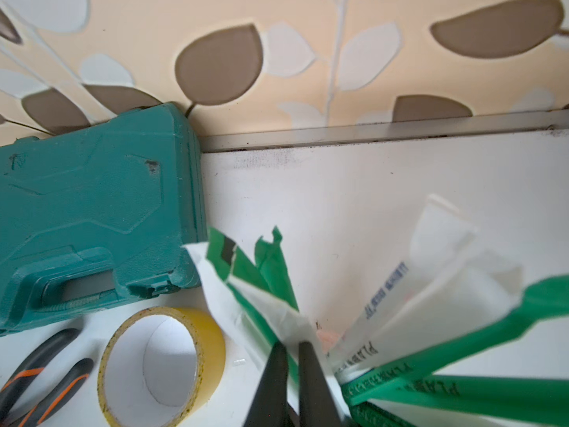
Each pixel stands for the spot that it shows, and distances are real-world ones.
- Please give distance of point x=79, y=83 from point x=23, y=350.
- 26.5 centimetres
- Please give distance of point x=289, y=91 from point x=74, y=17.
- 18.8 centimetres
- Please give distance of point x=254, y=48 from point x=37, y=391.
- 37.2 centimetres
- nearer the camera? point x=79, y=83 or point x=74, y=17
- point x=74, y=17
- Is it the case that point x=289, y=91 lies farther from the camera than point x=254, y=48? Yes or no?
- yes
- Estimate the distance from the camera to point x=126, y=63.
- 25.1 centimetres
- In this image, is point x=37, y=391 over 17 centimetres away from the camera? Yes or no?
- yes
